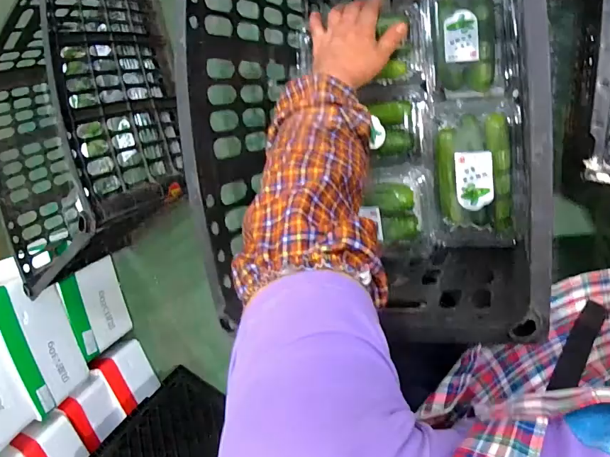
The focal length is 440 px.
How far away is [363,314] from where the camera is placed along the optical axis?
254mm

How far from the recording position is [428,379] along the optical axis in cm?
33.8

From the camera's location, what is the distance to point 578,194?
48.9 centimetres

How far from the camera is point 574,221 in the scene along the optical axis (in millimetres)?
510

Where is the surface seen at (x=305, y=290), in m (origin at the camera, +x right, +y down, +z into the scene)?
(0.000, 0.035, 0.252)

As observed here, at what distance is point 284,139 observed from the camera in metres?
0.385

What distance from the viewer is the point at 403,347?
14.34 inches

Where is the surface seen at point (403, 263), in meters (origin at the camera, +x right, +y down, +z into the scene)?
(0.125, 0.045, 0.542)

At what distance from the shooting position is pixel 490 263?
456mm

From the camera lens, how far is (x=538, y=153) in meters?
0.284

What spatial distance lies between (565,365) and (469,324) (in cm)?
13.8

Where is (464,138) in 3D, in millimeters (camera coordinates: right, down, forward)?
(171, -104, 455)

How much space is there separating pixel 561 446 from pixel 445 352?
17.8 cm

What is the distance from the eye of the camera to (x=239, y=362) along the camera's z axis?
0.764ft
